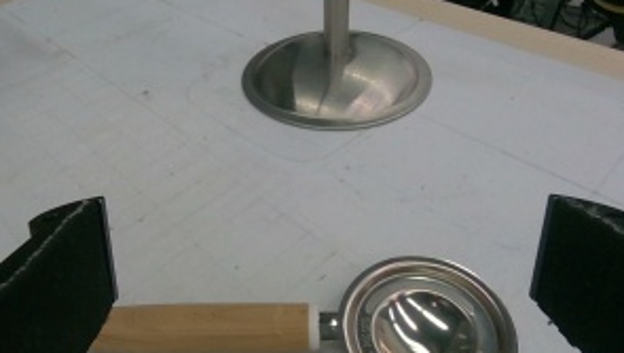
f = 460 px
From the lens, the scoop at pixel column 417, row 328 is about 20 cm away.
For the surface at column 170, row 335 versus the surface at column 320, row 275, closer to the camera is the surface at column 170, row 335.
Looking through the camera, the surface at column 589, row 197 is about 26 cm away.
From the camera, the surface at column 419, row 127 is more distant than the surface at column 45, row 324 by 26 cm.
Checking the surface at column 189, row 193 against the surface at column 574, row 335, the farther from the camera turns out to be the surface at column 189, row 193.
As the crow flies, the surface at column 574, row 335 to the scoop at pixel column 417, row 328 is 12 cm.
